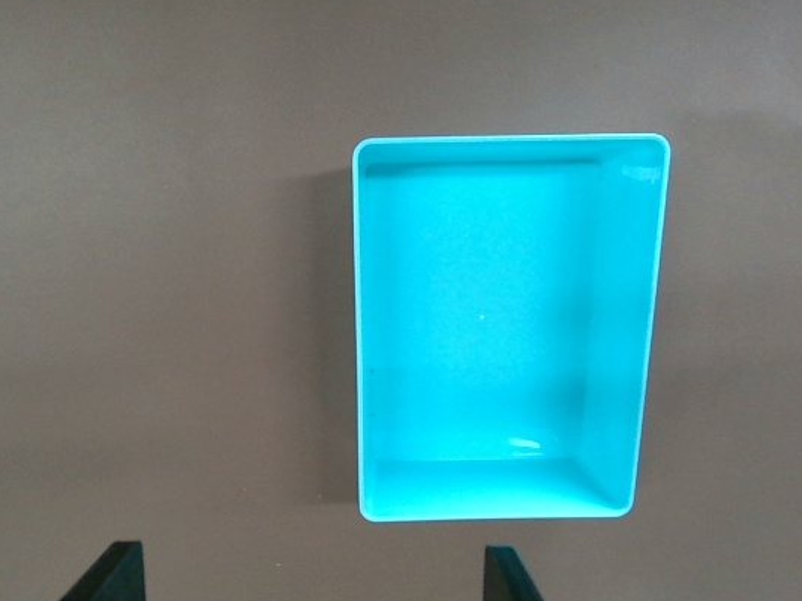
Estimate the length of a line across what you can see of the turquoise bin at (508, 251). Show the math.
Actual size ~ 25.8 cm
Edge pixels: (357, 330), (651, 324)
Size in the image = sqrt((651 - 357)**2 + (330 - 324)**2) = 294 px
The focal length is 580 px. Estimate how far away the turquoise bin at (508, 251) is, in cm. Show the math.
Distance = focal length * actual size / size in the image = 580 * 25.8 / 294 = 50.9 cm
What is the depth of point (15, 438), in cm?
59.8
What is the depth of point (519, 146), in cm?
46.0
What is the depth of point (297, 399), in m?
0.586
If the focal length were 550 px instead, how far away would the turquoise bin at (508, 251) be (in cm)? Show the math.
Distance = focal length * actual size / size in the image = 550 * 25.8 / 294 = 48.3 cm
